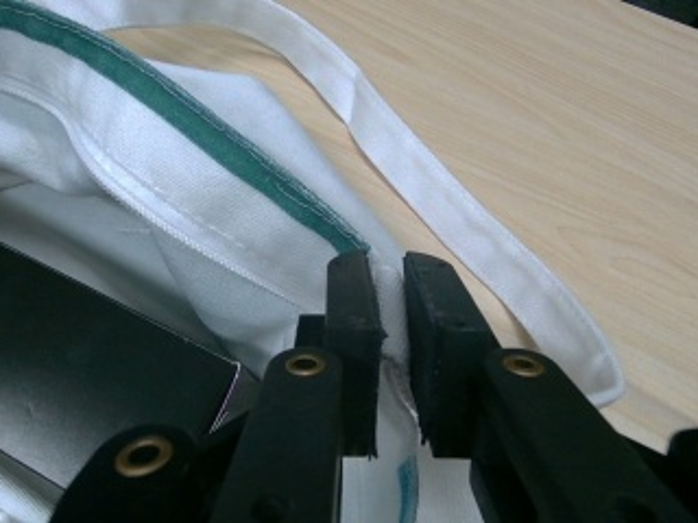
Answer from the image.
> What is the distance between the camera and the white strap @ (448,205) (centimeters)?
Looks like 21.8 cm.
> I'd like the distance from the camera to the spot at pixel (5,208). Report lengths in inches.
Approximately 8.6 in.
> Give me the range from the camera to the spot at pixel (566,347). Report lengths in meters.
0.194 m.
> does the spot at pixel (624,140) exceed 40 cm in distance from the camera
No.
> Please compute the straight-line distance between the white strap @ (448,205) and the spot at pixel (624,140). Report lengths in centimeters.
About 10.5 cm.
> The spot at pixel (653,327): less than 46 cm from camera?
Yes.
